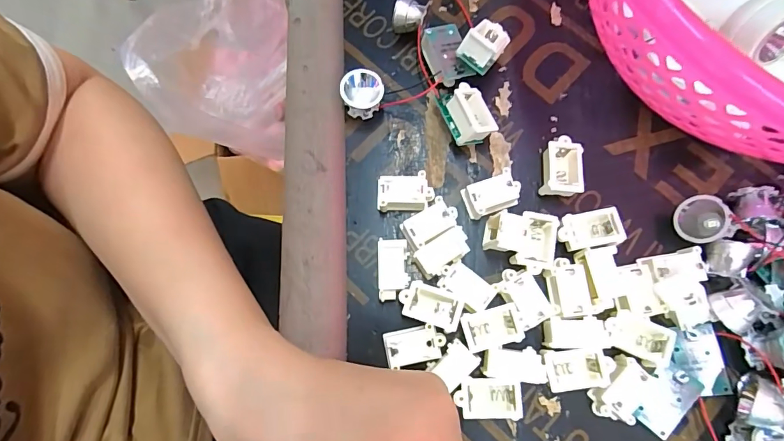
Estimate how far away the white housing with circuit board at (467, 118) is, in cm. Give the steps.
Edges: (455, 88), (482, 142)
Physical size ~ 3.2 cm
Size in the image = sqrt((482 - 455)**2 + (142 - 88)**2) = 60 px
Focal length ~ 430 px
Distance = focal length * physical size / size in the image = 430 * 3.2 / 60 = 22.9 cm
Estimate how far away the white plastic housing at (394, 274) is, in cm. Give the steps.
Edges: (390, 239), (393, 300)
Physical size ~ 3.0 cm
Size in the image = sqrt((393 - 390)**2 + (300 - 239)**2) = 61 px
Distance = focal length * physical size / size in the image = 430 * 3.0 / 61 = 21.1 cm
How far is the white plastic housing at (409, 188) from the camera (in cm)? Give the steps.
Edges: (377, 191), (434, 191)
Physical size ~ 3.0 cm
Size in the image = 434 - 377 = 57 px
Distance = focal length * physical size / size in the image = 430 * 3.0 / 57 = 22.6 cm
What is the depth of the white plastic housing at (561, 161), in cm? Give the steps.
Edges: (561, 135), (561, 196)
Physical size ~ 3.2 cm
Size in the image = 196 - 135 = 61 px
Distance = focal length * physical size / size in the image = 430 * 3.2 / 61 = 22.6 cm
